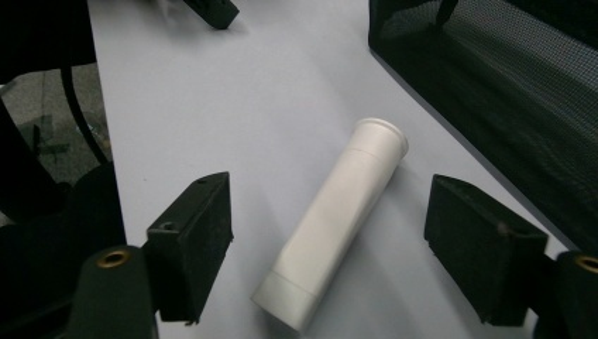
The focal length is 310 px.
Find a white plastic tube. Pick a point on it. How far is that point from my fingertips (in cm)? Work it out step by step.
Where the fingertips would meet: pixel (322, 187), depth ≈ 11.2 cm
White plastic tube: pixel (289, 293), depth ≈ 10.1 cm
Forward = object depth - fingertip depth = 10.1 - 11.2 = -1.1 cm
Right of the fingertips ≈ -1.2 cm
Down from the fingertips ≈ 3.4 cm
Distance = √(forward² + right² + down²) = √((-1.1)² + (-1.2)² + 3.4²) = 3.8 cm
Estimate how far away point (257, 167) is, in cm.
15.7
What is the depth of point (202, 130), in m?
0.175
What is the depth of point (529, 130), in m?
0.156
